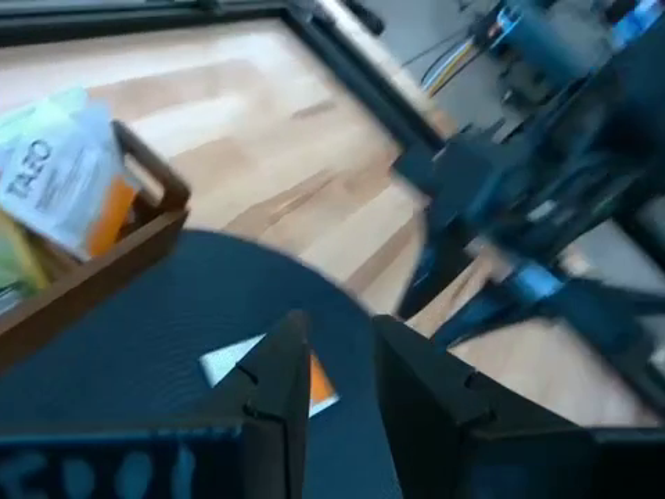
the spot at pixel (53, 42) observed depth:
36.7 cm
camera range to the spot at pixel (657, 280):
82.4 cm
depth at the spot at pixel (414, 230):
50.4 cm
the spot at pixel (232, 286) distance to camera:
33.3 cm
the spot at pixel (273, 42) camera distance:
55.4 cm
